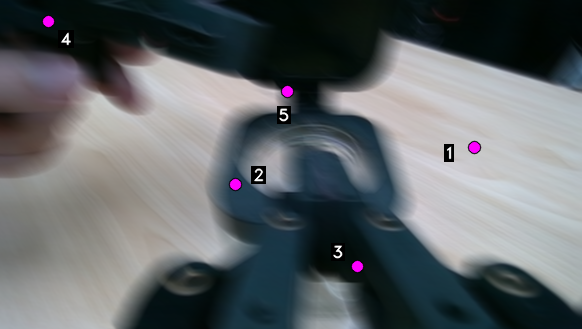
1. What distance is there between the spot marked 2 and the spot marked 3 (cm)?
It's about 6 centimetres.
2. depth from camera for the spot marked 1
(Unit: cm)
Depth: 27 centimetres.
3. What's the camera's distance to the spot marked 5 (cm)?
I'd estimate 16 centimetres.
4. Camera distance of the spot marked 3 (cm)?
Roughly 7 centimetres from the viewpoint.
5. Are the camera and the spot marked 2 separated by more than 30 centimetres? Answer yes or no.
No.
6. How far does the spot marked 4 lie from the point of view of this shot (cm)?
Roughly 9 centimetres.
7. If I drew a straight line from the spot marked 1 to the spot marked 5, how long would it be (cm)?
Looks like 20 centimetres.
